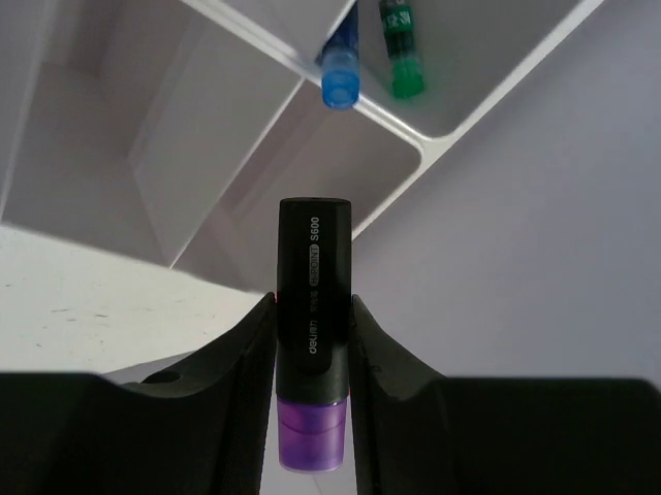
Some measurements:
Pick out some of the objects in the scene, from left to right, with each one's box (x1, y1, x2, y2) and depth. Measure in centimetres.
- white desk organizer: [0, 0, 602, 291], 15.1 cm
- blue marker: [321, 4, 360, 109], 9.9 cm
- green marker: [379, 0, 424, 98], 12.4 cm

